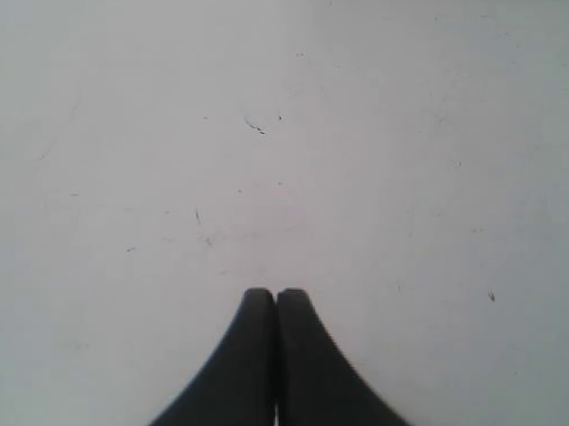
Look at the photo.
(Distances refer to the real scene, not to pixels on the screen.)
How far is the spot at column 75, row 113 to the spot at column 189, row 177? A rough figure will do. approx. 8 cm
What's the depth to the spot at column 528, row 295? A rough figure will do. approx. 25 cm
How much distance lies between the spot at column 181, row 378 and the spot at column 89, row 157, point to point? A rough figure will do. approx. 13 cm
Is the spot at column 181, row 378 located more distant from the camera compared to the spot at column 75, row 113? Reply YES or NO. NO
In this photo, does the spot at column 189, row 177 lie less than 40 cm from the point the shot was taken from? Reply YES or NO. YES
